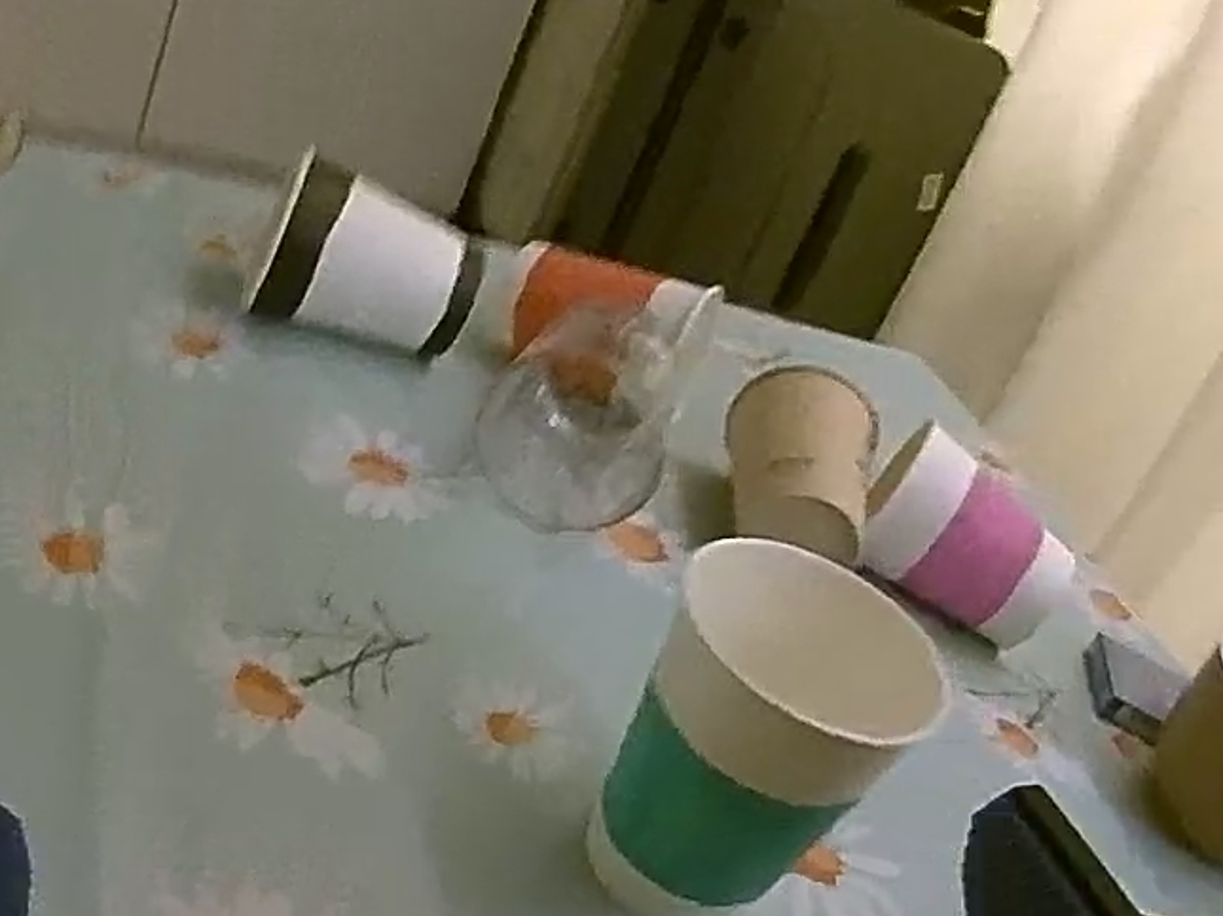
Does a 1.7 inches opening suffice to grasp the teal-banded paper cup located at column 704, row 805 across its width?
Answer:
No
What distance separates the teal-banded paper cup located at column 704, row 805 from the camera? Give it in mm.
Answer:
276 millimetres
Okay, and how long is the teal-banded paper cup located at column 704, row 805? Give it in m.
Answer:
0.100 metres
